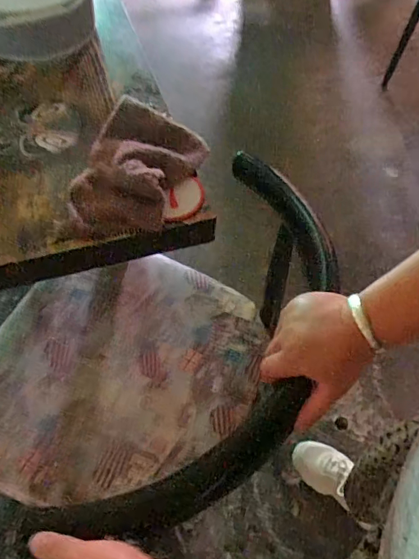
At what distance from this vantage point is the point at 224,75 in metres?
1.911

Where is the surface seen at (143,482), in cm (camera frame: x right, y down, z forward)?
(-9.4, 29.0, 63.1)

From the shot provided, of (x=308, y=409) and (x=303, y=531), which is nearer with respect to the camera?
(x=308, y=409)

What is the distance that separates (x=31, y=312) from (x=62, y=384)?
16.1cm

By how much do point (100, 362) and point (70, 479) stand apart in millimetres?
181

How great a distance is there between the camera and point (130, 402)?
0.700m

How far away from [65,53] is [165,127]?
21.9 centimetres

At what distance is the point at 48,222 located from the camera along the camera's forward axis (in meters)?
0.517

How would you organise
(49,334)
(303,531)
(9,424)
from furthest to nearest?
(303,531) → (49,334) → (9,424)

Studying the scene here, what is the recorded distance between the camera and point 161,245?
54.1cm

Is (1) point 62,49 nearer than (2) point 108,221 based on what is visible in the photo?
No

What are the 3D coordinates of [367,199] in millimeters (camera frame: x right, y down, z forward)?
(553, -278, 1549)

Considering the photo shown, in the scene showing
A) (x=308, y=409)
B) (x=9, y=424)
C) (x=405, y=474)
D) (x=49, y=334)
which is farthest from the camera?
(x=49, y=334)

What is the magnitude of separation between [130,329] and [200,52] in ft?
5.791

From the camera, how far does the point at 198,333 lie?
765 millimetres

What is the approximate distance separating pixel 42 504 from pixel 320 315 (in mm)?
493

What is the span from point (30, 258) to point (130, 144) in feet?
0.592

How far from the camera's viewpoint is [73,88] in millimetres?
659

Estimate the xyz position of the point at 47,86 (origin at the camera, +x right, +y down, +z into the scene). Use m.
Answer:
(-0.233, -0.277, 0.635)

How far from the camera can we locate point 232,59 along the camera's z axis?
200.7 cm

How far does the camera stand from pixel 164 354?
29.09 inches

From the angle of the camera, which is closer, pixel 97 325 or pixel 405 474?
pixel 405 474

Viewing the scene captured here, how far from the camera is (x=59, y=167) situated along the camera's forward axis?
57.5cm
